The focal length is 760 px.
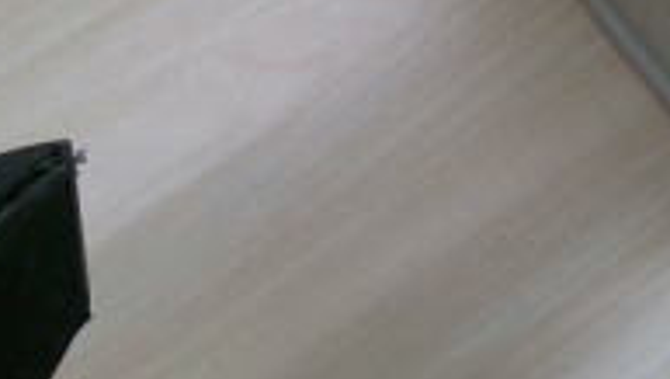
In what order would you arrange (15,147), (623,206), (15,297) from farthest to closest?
(15,147) → (623,206) → (15,297)

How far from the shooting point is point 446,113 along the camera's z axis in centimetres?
22.8

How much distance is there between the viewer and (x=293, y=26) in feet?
0.79

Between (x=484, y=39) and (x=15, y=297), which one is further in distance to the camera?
(x=484, y=39)

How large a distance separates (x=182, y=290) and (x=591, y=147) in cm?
12.8

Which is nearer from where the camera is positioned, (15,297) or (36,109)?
(15,297)

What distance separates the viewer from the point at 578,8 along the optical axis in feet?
0.76

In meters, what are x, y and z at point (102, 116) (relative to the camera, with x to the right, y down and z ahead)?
(-0.072, -0.023, 0.239)

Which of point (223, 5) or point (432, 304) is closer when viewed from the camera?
point (432, 304)

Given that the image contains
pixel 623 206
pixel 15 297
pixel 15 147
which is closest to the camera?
pixel 15 297

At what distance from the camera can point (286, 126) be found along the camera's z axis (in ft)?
0.76

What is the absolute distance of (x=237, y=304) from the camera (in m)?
0.22

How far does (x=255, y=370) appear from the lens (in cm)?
21.9

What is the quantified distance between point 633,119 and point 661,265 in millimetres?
44

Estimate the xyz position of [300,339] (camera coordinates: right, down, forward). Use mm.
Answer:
(-9, 42, 219)

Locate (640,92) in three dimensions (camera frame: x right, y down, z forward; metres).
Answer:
(0.093, -0.030, 0.223)

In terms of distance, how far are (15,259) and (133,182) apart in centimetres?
15.8

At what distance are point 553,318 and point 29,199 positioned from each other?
16.5 cm

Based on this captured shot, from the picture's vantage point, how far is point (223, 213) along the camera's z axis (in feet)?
0.75

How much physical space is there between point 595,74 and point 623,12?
2.1 cm

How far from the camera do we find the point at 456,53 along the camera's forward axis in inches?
9.13

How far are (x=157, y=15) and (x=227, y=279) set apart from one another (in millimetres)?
89

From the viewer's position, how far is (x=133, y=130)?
237 mm
